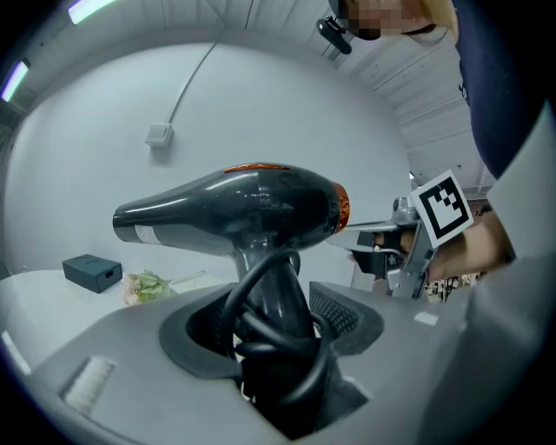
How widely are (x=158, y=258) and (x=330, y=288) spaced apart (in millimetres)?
599

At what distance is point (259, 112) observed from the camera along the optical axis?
0.508 m

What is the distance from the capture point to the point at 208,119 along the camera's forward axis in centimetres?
43.7

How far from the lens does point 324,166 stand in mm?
629

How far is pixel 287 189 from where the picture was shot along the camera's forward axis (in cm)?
9.8

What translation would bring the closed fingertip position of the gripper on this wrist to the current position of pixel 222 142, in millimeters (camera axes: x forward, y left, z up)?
(355, 233, 372)

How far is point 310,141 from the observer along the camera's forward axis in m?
0.600

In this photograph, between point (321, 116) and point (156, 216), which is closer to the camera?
point (156, 216)

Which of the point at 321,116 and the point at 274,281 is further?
the point at 321,116

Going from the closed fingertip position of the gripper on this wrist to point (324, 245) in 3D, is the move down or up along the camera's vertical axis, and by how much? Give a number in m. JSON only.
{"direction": "down", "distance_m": 0.069}

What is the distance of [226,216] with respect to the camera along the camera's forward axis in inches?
3.83

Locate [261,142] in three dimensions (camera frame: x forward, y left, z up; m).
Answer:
(0.517, 0.074, 0.344)

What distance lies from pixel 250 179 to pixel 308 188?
47 mm

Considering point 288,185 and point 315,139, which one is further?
point 315,139

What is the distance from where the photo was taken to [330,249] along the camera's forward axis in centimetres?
65.0

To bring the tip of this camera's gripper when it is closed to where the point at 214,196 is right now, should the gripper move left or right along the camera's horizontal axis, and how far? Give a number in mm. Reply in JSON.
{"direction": "left", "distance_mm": 58}

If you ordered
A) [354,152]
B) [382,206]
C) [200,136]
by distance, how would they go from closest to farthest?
[200,136], [354,152], [382,206]

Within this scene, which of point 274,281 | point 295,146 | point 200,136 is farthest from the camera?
point 295,146

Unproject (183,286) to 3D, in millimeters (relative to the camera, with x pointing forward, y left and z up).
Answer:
(325, 287, -199)

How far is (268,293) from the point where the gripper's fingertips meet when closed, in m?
0.025

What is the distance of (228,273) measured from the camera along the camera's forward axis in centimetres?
49.4

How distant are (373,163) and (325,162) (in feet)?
1.614

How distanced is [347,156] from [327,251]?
578 millimetres

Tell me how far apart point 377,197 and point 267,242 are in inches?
40.21

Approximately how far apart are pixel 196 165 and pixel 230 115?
0.275m

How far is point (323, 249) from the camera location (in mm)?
634

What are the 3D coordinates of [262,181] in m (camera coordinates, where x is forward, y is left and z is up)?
(0.097, 0.012, 0.030)
